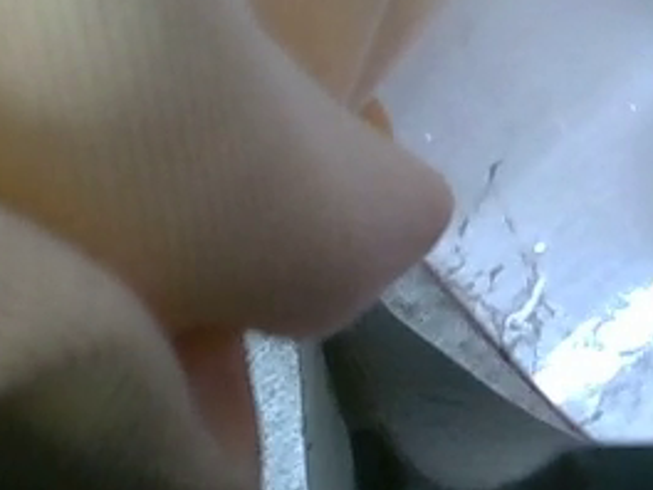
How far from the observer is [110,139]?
75 millimetres

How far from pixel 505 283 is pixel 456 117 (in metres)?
0.03

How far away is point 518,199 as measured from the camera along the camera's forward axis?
15.2 centimetres

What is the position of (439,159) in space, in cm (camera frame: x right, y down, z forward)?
(1.7, -1.3, 14.8)

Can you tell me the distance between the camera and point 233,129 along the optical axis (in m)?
0.08

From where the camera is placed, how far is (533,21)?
0.452 ft

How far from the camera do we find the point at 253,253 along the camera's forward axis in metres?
0.09

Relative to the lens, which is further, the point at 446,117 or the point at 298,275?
the point at 446,117

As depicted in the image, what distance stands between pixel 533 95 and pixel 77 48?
88 millimetres

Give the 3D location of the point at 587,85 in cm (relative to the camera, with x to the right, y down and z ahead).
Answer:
(3.8, -2.4, 14.3)

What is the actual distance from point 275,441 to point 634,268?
6.7 centimetres

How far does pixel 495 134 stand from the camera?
0.480 ft

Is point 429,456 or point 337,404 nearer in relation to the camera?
point 429,456

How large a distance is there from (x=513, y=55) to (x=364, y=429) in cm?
7.5

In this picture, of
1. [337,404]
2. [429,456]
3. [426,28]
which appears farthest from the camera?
[426,28]

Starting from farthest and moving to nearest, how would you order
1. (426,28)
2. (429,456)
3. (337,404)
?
(426,28)
(337,404)
(429,456)

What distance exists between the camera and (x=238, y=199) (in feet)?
0.27

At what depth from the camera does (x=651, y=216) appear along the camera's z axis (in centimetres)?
15.5

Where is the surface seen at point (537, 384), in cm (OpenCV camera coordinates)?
(3.5, 2.3, 17.1)

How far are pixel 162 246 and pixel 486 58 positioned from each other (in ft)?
0.24

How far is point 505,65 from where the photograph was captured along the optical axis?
5.55 inches
